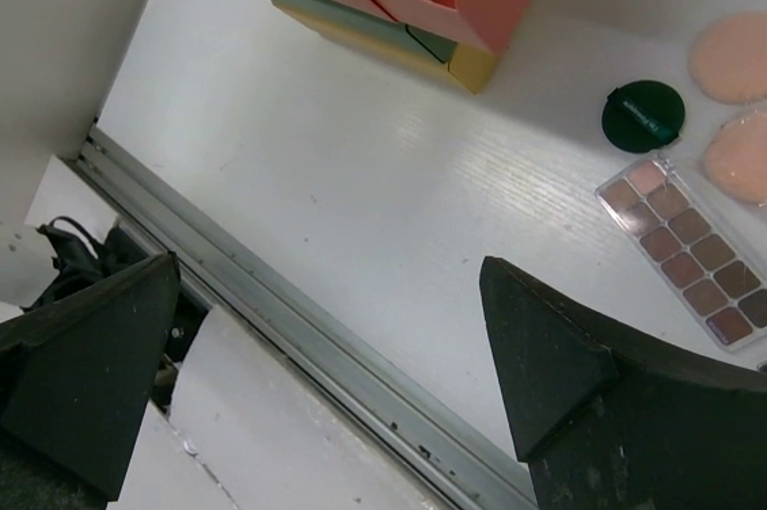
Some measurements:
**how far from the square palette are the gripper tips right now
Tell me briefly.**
30.6 centimeters, roughly.

